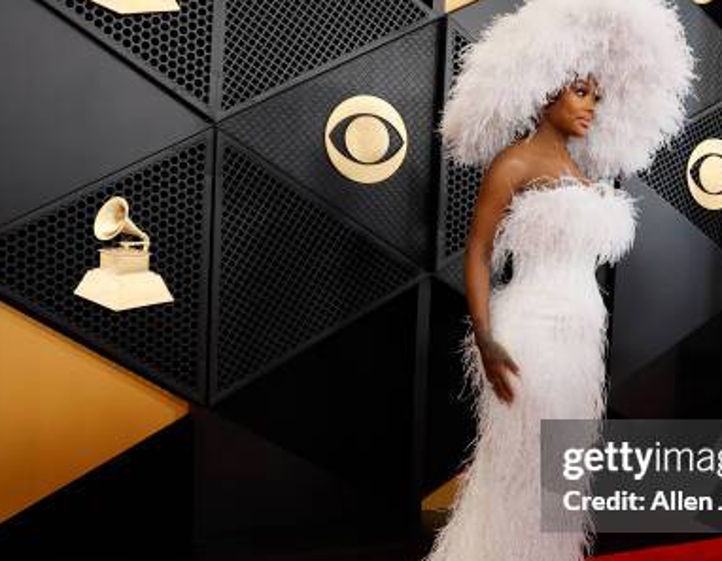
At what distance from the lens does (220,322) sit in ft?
9.07

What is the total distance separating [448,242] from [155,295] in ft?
3.40

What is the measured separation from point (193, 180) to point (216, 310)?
0.41m

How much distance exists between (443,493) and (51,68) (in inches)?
76.0

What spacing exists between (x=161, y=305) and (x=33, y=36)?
0.85 m

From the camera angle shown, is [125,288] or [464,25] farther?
[464,25]

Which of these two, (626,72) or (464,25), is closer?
(626,72)

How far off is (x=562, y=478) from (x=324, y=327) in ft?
3.56

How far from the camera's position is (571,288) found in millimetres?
2063

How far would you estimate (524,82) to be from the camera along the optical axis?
6.74 ft

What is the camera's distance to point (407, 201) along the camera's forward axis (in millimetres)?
2964

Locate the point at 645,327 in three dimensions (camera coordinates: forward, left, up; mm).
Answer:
(3277, -1134, -187)

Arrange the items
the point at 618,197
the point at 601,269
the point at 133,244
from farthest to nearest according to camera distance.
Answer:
the point at 601,269, the point at 133,244, the point at 618,197

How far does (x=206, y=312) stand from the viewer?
2727 mm

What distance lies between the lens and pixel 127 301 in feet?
8.19

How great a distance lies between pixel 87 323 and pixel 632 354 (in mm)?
2003

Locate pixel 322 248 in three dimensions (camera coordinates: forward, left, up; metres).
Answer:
(2.88, 0.13, 0.11)

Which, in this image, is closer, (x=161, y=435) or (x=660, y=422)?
(x=161, y=435)

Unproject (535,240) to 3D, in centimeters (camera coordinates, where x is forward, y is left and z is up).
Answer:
(205, -43, 10)

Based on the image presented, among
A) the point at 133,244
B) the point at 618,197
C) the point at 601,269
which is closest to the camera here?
the point at 618,197

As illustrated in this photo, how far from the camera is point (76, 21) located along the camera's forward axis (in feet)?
8.33

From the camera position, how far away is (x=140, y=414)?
2726 millimetres

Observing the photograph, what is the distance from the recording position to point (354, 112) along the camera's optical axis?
2886mm
